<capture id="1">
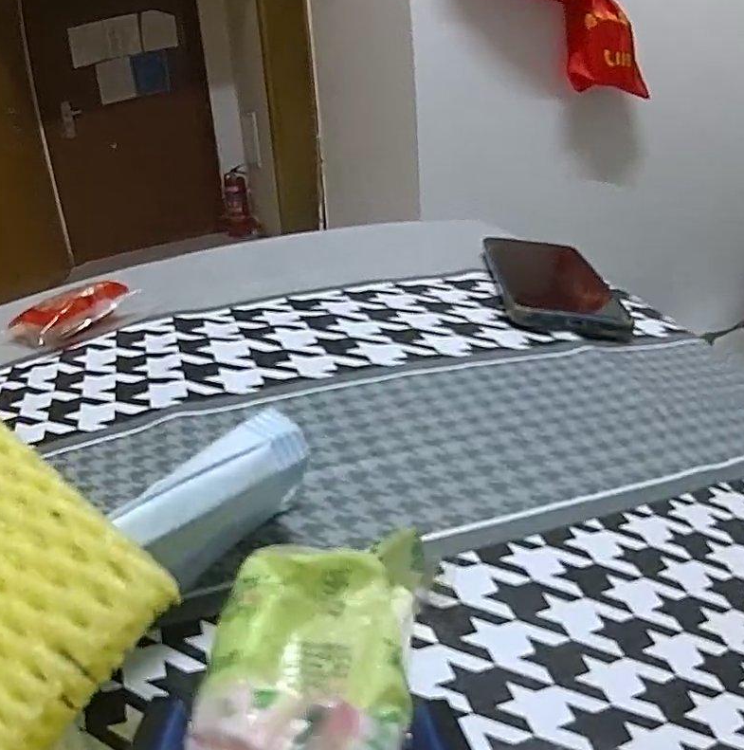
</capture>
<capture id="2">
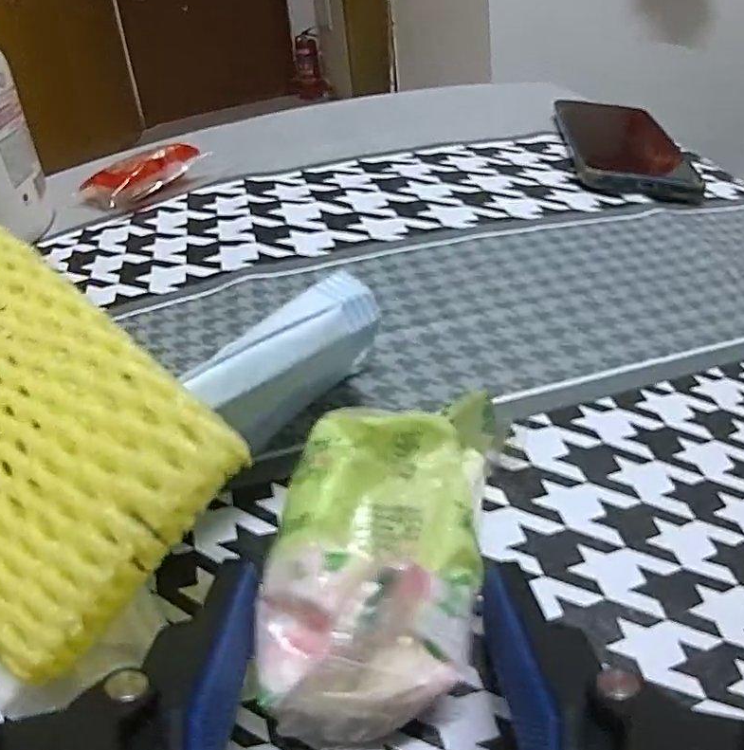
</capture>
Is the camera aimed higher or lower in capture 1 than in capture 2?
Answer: Higher.
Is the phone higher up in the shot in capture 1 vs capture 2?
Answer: No.
